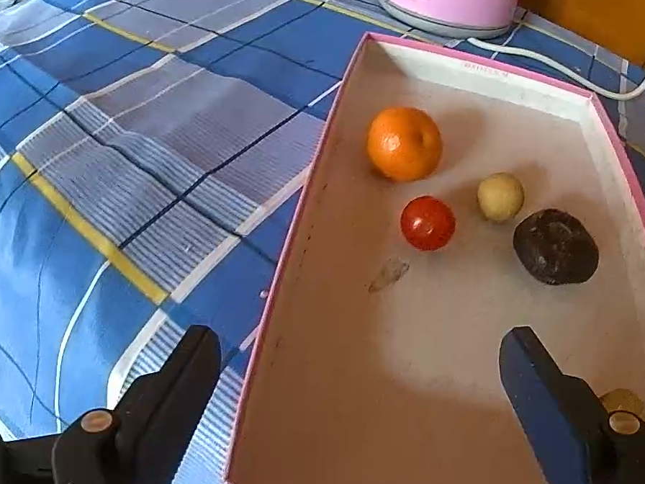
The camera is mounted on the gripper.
Measuring each object's horizontal distance from the right edge of the image, which is farther, the dark wrinkled fruit at <556, 246> or the red tomato at <427, 220>?
=> the red tomato
Sweeping sideways from the photo's centre, which direction gets you to the tan fruit at <499, 194> before you hit the edge, left or right?
=> right
If the arm reached for the image centre instead of the tan fruit at <499, 194>, which way would it be off from the tan fruit at <499, 194>, left or right?
=> left
Where would you grab the dark wrinkled fruit at <556, 246>, its right or left side, to pull it out toward the nearest side edge of the image?
=> right
With x increasing rightward, is the step dx from the image centre to the red tomato at <427, 220> positive?
=> yes
